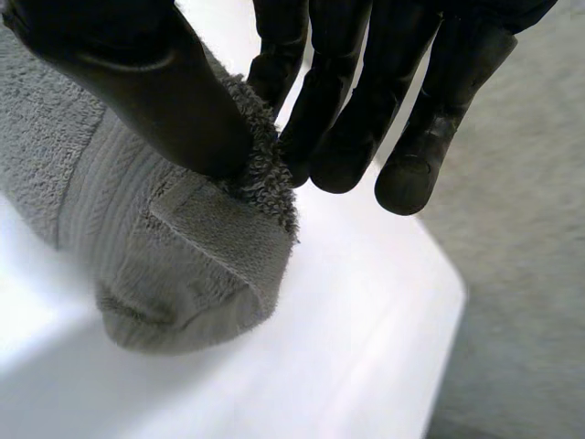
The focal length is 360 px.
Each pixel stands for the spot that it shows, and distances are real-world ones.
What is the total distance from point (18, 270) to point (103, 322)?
0.222 ft

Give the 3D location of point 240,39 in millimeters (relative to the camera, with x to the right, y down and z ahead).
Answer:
(-87, -318, 646)

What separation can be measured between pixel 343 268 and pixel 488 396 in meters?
0.58

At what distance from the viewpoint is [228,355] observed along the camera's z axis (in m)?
0.32

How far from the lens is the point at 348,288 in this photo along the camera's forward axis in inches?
18.41

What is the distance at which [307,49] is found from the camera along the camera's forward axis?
736 mm

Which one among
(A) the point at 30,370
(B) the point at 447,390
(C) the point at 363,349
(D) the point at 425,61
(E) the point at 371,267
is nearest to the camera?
(A) the point at 30,370

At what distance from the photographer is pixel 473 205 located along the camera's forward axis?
667 mm

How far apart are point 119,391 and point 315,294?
0.753ft

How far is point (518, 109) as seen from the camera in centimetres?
57.7

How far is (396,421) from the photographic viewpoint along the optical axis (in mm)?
424

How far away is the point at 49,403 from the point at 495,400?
0.87 meters

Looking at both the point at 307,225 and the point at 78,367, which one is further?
the point at 307,225

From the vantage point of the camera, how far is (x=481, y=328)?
742 millimetres

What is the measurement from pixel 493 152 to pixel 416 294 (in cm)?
28.3

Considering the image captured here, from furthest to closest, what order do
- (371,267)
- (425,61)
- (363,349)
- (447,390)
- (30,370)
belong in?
(447,390)
(425,61)
(371,267)
(363,349)
(30,370)

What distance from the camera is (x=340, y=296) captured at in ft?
1.48

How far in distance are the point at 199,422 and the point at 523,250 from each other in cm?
62.3

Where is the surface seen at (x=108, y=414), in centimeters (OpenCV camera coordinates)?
(-12.5, 13.7, 24.6)

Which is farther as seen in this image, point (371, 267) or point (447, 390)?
point (447, 390)

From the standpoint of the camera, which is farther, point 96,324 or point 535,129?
point 535,129

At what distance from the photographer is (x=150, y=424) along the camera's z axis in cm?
25.9

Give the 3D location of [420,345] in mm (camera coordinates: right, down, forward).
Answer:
(193, 188, 525)
